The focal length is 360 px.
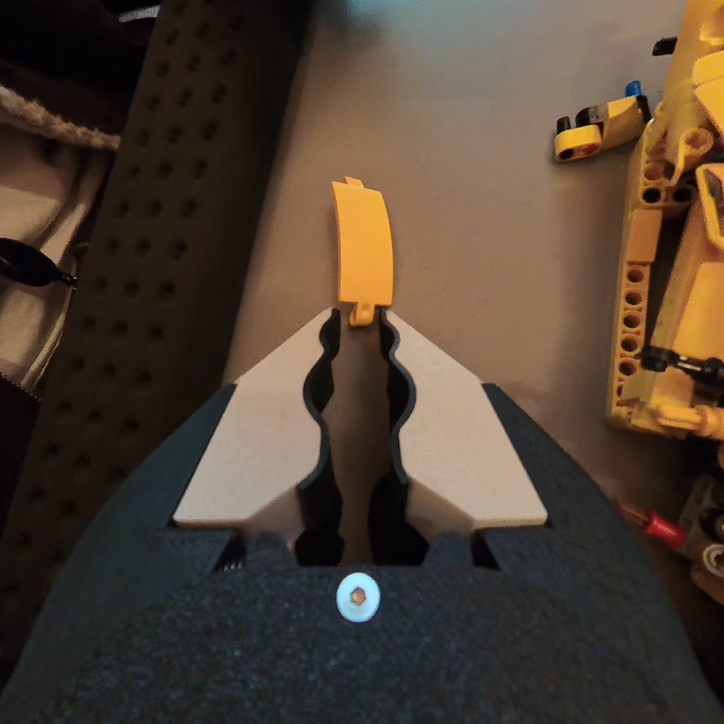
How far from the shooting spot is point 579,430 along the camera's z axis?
0.412ft

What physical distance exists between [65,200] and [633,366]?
0.333 m

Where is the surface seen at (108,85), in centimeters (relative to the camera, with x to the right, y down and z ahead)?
(-16.5, -18.0, 22.8)

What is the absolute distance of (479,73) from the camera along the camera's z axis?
158mm

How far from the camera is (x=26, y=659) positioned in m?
0.049

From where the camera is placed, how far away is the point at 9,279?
221mm

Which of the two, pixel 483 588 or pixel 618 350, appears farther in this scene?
pixel 618 350

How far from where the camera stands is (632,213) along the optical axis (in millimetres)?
117

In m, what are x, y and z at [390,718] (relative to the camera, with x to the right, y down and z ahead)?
(0.003, 0.039, 0.041)

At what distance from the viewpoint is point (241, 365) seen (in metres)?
0.175

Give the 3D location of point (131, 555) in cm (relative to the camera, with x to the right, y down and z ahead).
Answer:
(-3.8, 3.1, 5.9)

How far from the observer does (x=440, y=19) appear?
0.169 metres

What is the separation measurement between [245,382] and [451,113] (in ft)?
0.502

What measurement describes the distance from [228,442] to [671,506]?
0.135 metres

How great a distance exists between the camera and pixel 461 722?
0.133 ft

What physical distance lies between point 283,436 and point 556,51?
0.193 metres

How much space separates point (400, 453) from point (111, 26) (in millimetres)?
302

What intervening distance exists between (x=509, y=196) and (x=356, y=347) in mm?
89

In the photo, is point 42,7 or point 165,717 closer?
point 165,717

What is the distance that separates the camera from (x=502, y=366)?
0.449 ft

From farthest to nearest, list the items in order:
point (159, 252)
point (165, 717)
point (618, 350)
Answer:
point (159, 252)
point (618, 350)
point (165, 717)

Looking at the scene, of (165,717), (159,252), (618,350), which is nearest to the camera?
(165,717)

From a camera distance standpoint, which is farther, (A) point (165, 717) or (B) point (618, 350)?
(B) point (618, 350)
